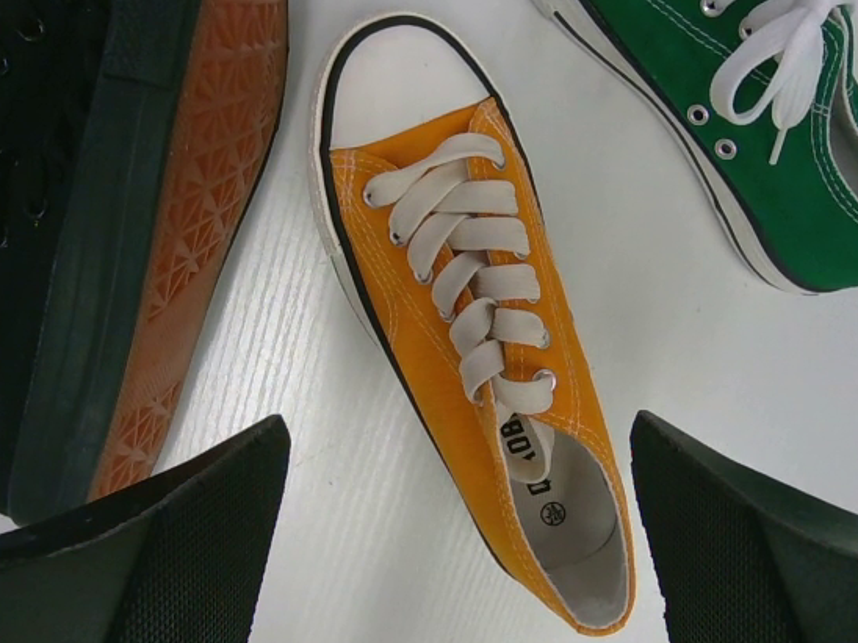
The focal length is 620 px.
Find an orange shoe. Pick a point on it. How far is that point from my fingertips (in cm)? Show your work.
Where the fingertips would meet: pixel (454, 426), depth ≈ 14.9 cm
Orange shoe: pixel (426, 202), depth ≈ 21.8 cm
Ahead = object depth − fingertip depth = 21.8 − 14.9 = 6.9 cm
Right of the fingertips ≈ -1.1 cm
Down from the fingertips ≈ -7.1 cm
Straight-line distance = √(ahead² + right² + down²) = √(6.9² + (-1.1)² + (-7.1)²) = 10.0 cm
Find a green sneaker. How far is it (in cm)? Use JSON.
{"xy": [822, 207], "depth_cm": 23.7}
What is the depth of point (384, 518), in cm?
28.6
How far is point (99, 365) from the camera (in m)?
0.190
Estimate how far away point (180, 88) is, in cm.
16.7
